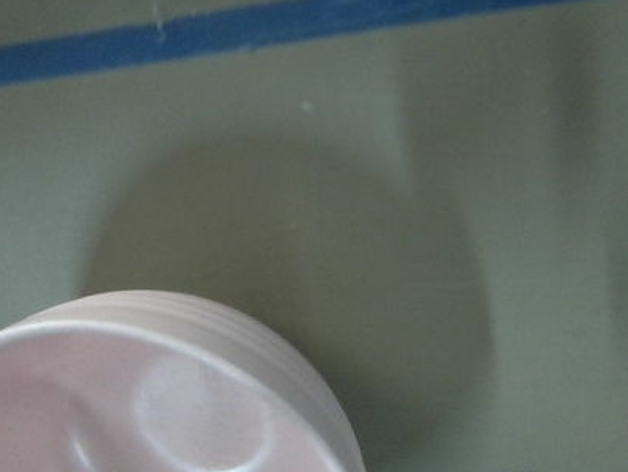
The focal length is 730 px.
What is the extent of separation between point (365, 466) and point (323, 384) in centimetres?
3.3

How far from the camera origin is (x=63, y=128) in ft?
0.630

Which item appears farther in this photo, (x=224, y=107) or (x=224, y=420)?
(x=224, y=420)

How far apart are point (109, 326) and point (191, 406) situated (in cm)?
6.8

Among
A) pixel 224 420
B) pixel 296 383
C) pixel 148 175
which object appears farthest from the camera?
pixel 224 420

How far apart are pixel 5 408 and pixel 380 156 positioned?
120mm

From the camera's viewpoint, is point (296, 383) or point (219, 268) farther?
point (219, 268)

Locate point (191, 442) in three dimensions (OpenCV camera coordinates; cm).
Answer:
(-3.8, 6.3, 22.2)

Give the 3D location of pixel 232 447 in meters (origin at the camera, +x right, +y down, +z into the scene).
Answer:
(-0.025, 0.064, 0.219)

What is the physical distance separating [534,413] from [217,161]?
108 mm

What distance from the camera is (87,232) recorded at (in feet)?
0.665

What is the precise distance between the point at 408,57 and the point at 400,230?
0.043 metres

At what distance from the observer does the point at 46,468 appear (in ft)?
0.696

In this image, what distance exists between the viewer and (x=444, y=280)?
0.188 metres

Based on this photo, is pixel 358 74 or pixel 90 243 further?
pixel 90 243

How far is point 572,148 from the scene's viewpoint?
17.0cm

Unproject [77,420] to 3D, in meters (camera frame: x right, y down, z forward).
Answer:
(-0.071, 0.056, 0.217)

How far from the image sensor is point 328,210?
18.7cm

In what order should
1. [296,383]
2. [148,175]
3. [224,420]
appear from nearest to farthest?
[296,383], [148,175], [224,420]

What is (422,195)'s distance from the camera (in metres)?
0.181

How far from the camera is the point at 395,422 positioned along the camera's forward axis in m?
0.207

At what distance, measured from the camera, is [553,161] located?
0.172 meters

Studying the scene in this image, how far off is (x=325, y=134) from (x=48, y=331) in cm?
7.9
